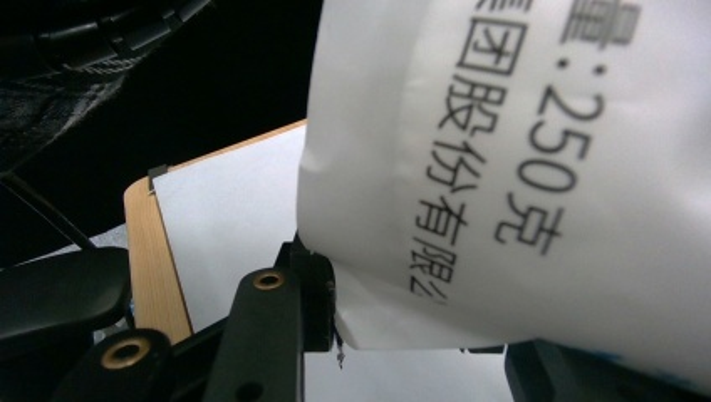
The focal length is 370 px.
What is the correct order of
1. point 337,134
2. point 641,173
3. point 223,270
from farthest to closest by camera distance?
point 223,270 > point 337,134 > point 641,173

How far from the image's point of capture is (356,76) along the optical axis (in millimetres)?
61

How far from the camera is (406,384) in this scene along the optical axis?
0.589 feet

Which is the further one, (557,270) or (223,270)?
(223,270)

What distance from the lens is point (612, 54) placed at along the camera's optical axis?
4.4 centimetres

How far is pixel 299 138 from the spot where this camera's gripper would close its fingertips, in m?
0.291

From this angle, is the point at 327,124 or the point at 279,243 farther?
the point at 279,243

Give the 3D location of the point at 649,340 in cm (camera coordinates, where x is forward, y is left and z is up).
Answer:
(5.0, -4.1, -2.0)

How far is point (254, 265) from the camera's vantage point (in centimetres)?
25.8

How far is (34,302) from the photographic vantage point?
29.7cm

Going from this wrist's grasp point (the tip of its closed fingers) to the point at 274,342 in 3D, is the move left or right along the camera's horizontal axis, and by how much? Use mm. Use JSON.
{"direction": "left", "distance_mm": 21}

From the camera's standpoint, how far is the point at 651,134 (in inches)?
1.72

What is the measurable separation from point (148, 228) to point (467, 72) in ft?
1.148

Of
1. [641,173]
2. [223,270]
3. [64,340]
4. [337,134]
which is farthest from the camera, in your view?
[64,340]

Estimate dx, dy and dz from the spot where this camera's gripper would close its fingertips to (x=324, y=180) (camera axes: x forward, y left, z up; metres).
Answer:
(-0.043, 0.015, 0.010)

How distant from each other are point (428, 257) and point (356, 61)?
1.40 inches

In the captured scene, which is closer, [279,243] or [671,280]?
[671,280]

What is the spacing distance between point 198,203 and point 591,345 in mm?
325

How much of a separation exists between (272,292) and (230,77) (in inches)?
30.95

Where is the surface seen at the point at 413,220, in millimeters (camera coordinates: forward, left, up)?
(61, -10, -3)

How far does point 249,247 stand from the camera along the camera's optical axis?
275 mm

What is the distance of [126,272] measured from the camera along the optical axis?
12.81 inches

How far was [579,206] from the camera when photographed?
0.158 feet

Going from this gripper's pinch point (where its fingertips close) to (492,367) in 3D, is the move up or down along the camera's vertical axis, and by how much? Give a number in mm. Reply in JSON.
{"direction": "down", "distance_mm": 78}

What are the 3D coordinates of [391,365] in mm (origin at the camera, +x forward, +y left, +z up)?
(188, -19, -86)
